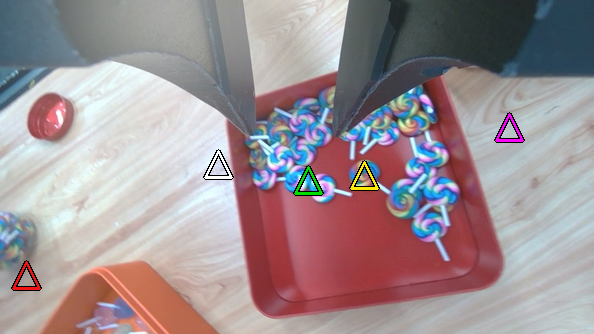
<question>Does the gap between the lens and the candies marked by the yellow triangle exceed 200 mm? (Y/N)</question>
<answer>Y</answer>
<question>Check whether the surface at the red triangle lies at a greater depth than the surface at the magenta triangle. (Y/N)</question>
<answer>Y</answer>
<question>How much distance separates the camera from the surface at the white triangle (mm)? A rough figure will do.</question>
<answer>330</answer>
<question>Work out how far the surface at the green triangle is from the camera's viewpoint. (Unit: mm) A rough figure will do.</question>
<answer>297</answer>
